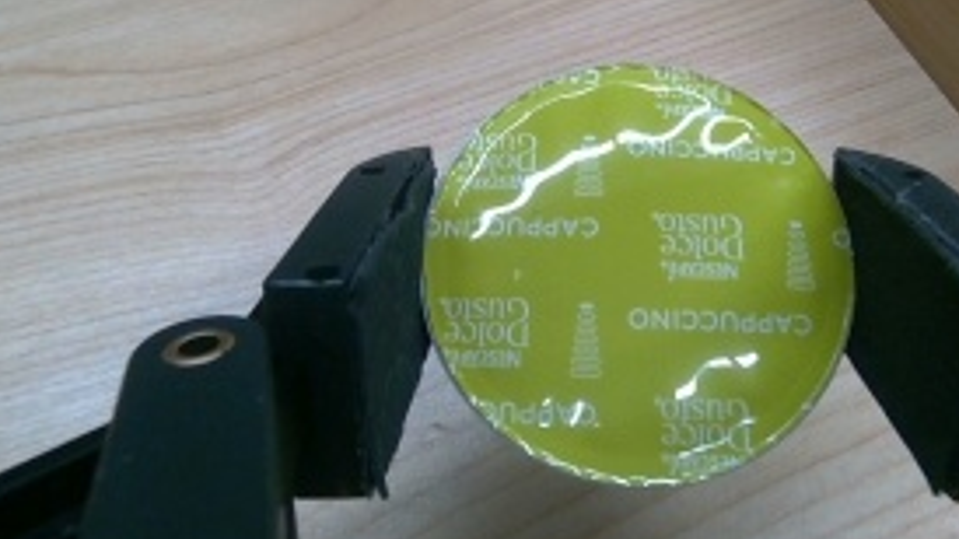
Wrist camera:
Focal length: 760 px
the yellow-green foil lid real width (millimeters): 46
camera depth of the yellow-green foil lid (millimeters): 79
